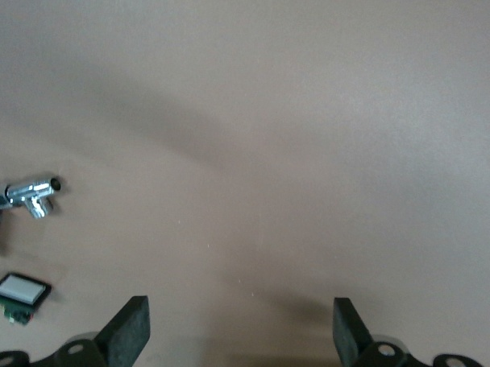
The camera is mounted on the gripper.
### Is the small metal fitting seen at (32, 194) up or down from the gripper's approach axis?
For pointing at the small metal fitting seen at (32, 194), the required vertical shift in the gripper frame is up.

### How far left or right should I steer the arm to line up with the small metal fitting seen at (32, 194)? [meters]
Compared with the fingertips, the small metal fitting seen at (32, 194) sits off to the side by 0.215 meters to the left.

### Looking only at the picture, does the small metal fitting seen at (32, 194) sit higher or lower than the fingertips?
The small metal fitting seen at (32, 194) is higher in the picture.

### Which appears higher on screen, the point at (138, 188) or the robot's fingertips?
In the shot, the point at (138, 188) appears higher than the robot's fingertips.

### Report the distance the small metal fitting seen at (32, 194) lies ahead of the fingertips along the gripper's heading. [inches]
Only counting the approach direction, the small metal fitting seen at (32, 194) is forward of the fingertip plane by 5.8 inches.

